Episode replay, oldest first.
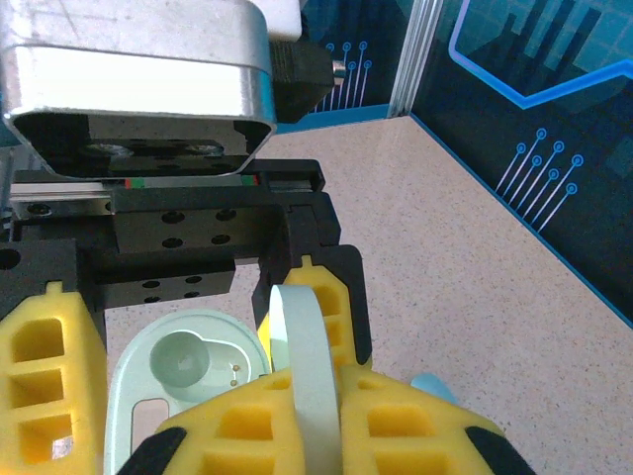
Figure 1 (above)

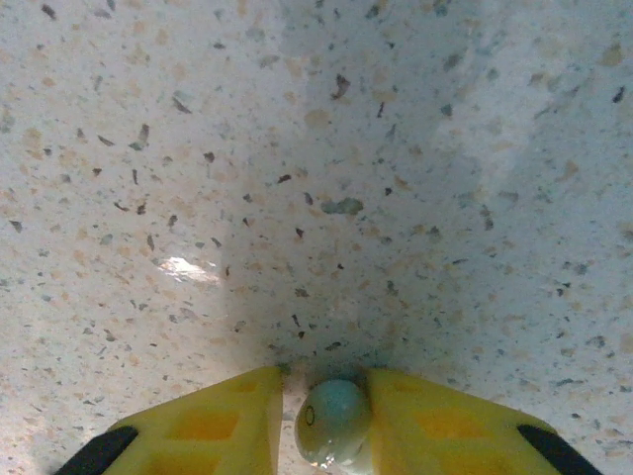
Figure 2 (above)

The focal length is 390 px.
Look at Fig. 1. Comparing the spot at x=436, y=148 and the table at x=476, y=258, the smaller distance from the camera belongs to the table at x=476, y=258.
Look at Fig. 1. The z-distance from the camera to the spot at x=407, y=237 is 60 centimetres.
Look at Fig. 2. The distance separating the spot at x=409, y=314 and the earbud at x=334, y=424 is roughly 3 centimetres.
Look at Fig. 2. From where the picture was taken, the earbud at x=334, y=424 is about 8 centimetres away.
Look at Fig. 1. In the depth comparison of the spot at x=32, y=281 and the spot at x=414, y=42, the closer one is the spot at x=32, y=281.
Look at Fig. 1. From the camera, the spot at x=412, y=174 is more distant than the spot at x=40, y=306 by 62 centimetres.
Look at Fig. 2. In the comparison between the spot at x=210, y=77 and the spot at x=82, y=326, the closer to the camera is the spot at x=210, y=77.
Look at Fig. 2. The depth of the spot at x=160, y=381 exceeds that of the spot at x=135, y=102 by 3 centimetres.
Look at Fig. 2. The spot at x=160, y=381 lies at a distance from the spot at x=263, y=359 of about 3 centimetres.
